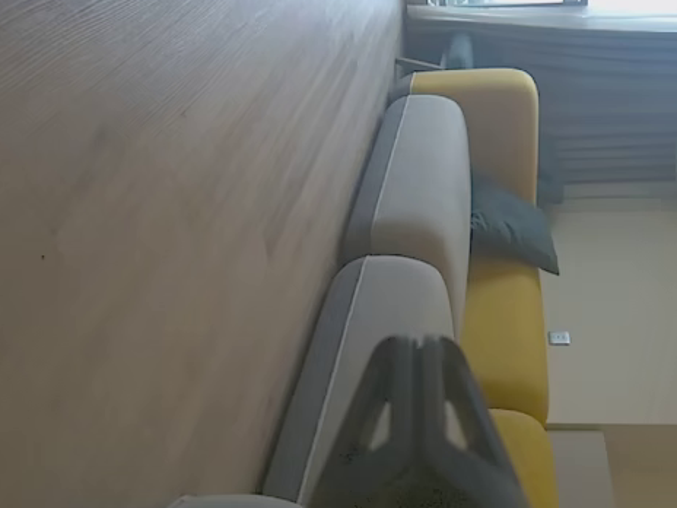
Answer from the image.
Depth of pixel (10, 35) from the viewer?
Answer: Roughly 0.78 m
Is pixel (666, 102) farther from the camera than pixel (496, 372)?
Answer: Yes
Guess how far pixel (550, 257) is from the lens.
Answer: Roughly 2.86 m
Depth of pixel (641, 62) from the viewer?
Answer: Roughly 3.72 m
